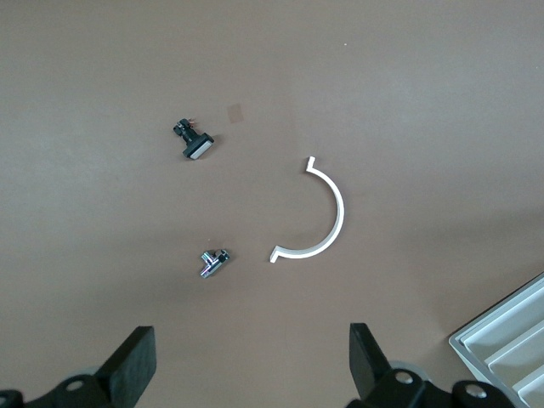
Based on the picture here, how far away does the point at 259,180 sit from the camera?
1.868ft

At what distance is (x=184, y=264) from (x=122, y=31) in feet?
1.333

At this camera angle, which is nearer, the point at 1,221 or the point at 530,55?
the point at 530,55

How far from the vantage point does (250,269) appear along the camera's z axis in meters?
0.590

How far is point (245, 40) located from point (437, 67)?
32.2 cm

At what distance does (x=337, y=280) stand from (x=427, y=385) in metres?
0.498

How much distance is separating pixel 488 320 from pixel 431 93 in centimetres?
40.8

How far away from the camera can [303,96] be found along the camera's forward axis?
0.551 metres

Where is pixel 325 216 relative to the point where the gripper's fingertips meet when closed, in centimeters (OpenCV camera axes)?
(9.9, -4.7, 41.3)

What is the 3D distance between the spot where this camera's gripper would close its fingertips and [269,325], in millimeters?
466

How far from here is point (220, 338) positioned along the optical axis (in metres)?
0.607

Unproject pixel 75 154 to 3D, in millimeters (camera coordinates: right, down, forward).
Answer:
(-344, -92, 564)

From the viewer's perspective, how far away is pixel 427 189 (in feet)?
1.874

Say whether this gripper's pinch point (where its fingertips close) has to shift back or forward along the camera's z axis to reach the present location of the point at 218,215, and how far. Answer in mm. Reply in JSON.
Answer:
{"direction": "forward", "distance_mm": 413}

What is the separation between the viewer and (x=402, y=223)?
0.579 metres

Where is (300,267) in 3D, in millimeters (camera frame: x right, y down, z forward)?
(46, 107, 589)

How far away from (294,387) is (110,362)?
58.4 centimetres

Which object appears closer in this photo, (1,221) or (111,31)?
(111,31)

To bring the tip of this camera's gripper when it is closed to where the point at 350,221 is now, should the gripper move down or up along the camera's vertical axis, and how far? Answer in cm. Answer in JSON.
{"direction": "up", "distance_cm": 3.8}

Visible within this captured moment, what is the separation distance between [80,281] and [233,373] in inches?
12.92

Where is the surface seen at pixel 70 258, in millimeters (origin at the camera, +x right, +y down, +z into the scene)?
(-368, 92, 588)

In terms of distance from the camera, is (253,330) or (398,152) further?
(253,330)

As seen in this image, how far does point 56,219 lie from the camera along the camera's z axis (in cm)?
57.9

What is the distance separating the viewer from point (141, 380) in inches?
5.36

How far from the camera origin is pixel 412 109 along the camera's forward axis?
0.553 meters
